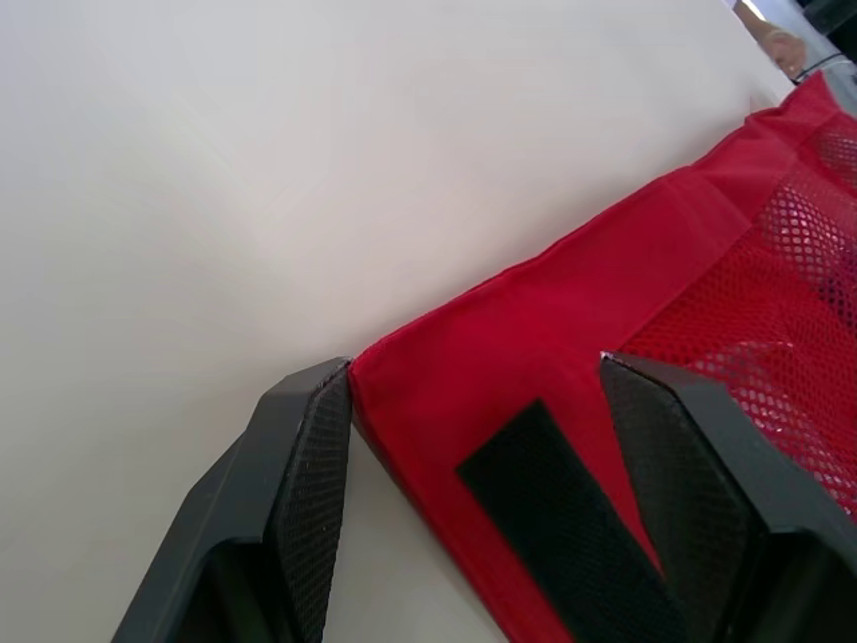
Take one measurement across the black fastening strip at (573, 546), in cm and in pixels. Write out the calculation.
Actual span: about 2.0 cm
Opposite edges: (532, 576), (619, 515)
Apparent span = sqrt((619 - 532)^2 + (576 - 515)^2) = 106 px
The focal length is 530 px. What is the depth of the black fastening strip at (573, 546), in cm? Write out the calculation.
Distance from the camera = focal length * actual span / apparent span = 530 * 2.0 / 106 = 10.0 cm
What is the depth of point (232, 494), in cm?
6.3
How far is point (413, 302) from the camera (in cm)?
11.3
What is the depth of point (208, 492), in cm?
6.4
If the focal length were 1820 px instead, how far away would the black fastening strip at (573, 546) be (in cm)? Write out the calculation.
Distance from the camera = focal length * actual span / apparent span = 1820 * 2.0 / 106 = 34.3 cm
